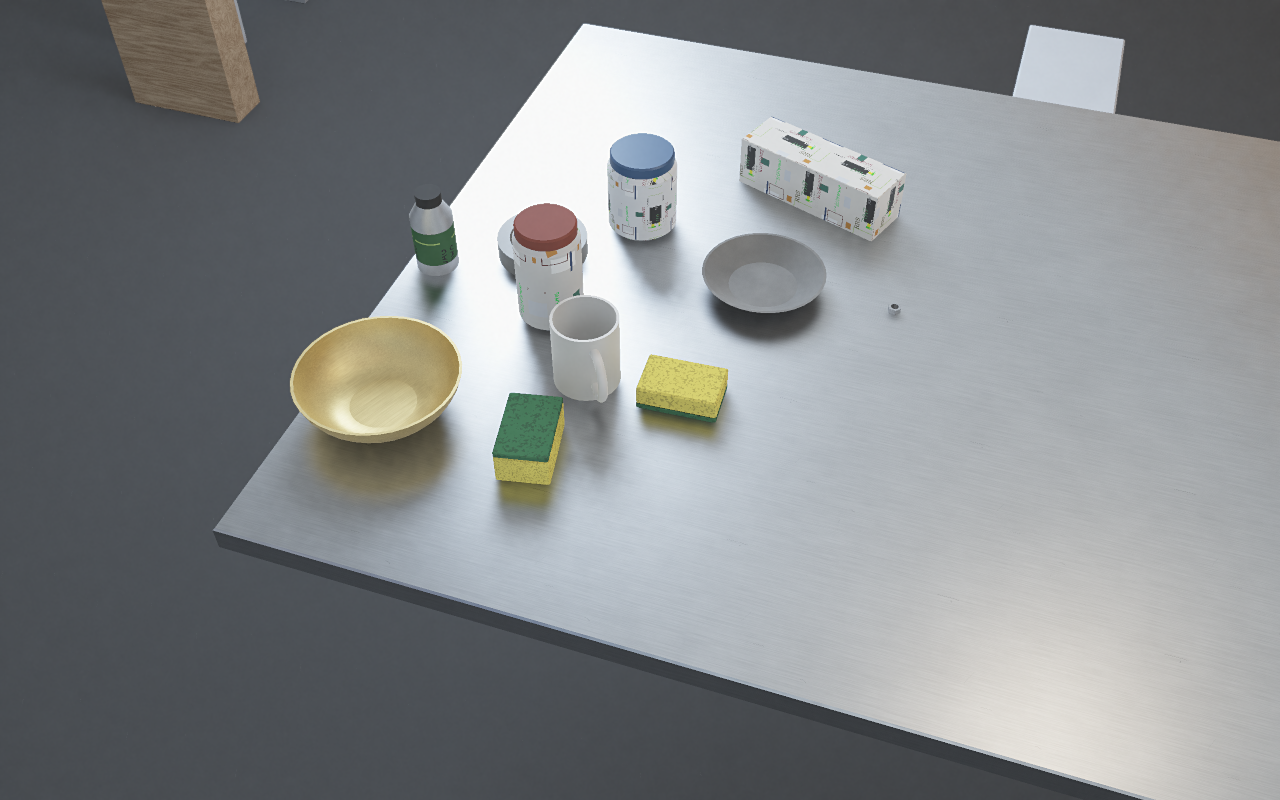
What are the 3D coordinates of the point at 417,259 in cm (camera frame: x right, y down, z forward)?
(-25.8, -16.3, 145.2)

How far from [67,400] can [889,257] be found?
1831mm

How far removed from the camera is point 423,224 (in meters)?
1.404

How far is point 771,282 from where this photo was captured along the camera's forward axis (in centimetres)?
143.7

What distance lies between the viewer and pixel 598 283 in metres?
1.444

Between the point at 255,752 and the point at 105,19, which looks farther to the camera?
the point at 105,19

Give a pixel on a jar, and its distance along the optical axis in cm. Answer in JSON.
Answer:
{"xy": [546, 260], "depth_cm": 130.9}

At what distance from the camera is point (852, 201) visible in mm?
1476

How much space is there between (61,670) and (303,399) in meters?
1.150

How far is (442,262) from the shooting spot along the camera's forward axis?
144.3 centimetres

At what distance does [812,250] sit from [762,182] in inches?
5.99

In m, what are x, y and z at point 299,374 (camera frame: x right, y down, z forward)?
(-0.349, -0.026, 1.284)

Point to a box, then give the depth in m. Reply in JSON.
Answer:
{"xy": [821, 178], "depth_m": 1.487}

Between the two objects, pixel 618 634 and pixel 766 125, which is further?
pixel 766 125

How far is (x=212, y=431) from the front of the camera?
8.191 feet

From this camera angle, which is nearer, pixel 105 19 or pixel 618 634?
pixel 618 634

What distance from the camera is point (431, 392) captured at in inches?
51.65

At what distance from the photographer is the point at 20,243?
291.8 cm

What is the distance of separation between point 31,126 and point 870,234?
8.582ft
